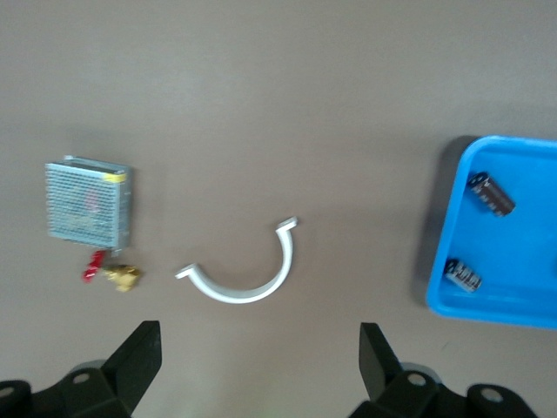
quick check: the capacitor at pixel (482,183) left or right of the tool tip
Right.
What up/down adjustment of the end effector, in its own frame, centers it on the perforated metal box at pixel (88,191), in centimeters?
6.5 centimeters up.
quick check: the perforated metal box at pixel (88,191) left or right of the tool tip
Left.
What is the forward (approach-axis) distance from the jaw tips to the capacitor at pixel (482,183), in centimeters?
About 28.3 centimeters.
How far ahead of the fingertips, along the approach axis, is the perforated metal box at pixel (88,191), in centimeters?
About 31.0 centimeters.
